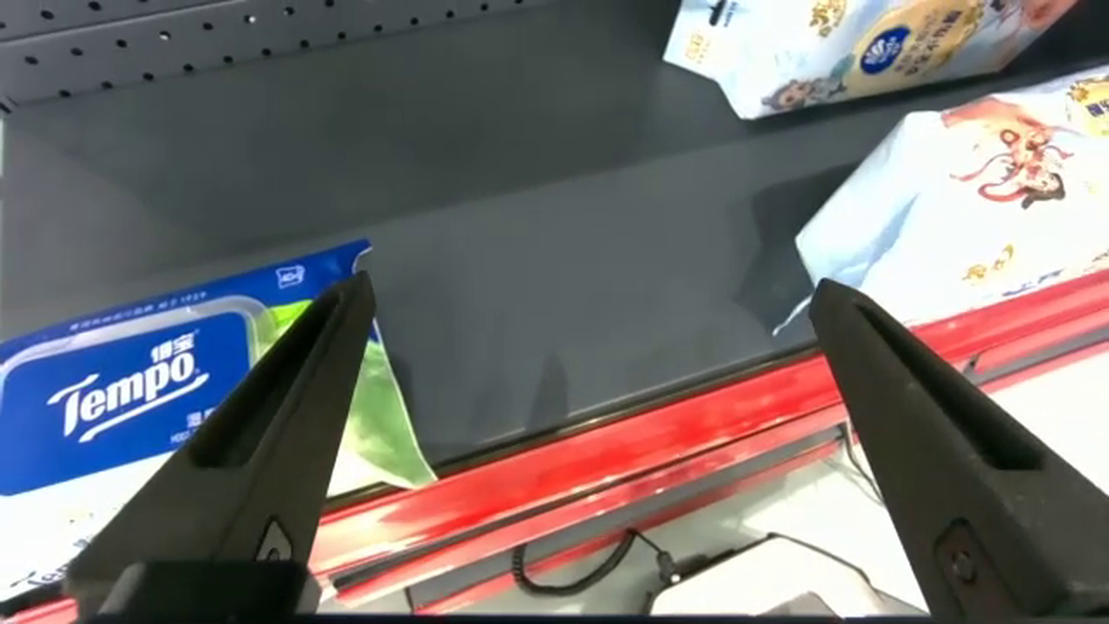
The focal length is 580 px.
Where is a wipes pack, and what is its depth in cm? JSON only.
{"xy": [120, 390], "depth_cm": 23.5}
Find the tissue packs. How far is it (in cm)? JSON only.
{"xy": [988, 191], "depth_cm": 23.8}
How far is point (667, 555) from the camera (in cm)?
104.9
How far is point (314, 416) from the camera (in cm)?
9.4
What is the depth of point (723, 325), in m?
0.316
